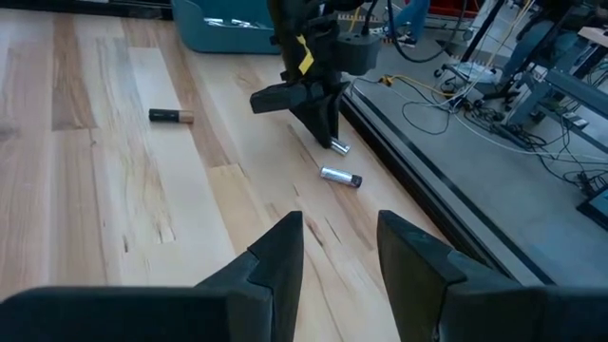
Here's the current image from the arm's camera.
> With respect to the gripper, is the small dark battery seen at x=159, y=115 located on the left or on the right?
left
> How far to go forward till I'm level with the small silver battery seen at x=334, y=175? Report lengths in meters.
0.241 m
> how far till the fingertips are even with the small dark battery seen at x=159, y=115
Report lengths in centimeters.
25.9 cm
